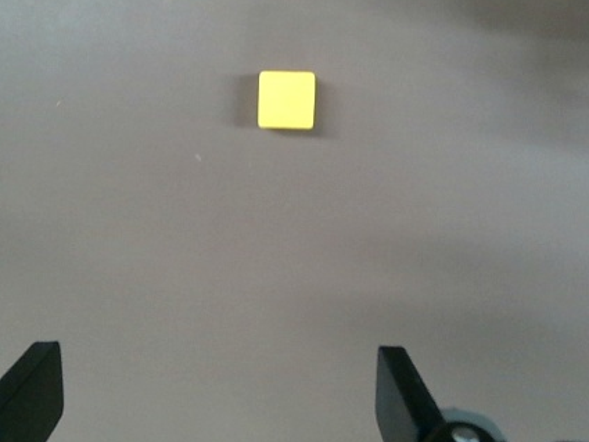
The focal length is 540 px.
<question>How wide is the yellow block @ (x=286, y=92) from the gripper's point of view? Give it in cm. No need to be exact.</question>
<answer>I'd estimate 5 centimetres.</answer>
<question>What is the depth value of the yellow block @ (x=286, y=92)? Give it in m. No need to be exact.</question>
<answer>It's roughly 0.48 metres from the lens.</answer>
